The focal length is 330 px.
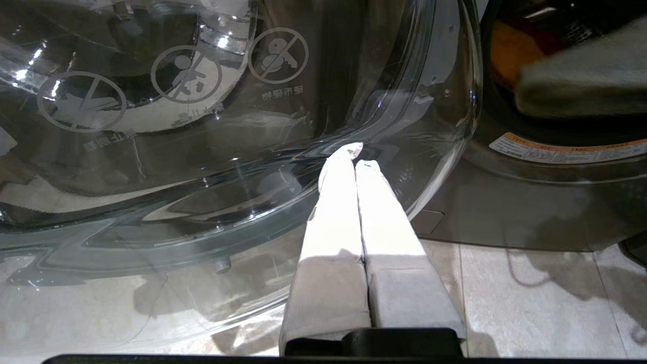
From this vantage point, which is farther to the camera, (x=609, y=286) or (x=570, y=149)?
(x=609, y=286)

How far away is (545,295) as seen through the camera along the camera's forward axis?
731mm

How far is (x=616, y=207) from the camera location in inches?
23.85

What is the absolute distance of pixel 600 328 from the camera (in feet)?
2.280

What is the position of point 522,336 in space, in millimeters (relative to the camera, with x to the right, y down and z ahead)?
(429, 314, 682)

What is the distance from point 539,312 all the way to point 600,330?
0.127m

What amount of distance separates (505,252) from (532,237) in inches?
3.03

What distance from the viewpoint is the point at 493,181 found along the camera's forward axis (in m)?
0.563

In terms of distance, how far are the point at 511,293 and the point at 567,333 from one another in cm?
12.8

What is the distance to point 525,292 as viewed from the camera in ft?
2.403

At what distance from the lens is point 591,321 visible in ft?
2.303

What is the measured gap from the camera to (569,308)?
71.5 cm

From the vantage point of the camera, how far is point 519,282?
0.745 metres

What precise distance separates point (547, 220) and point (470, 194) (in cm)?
20.3

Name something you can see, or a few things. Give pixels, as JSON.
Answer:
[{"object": "open door", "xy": [202, 151]}]

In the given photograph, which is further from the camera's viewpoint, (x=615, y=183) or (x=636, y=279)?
(x=636, y=279)

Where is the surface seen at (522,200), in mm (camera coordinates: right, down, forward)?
(379, 24, 605)
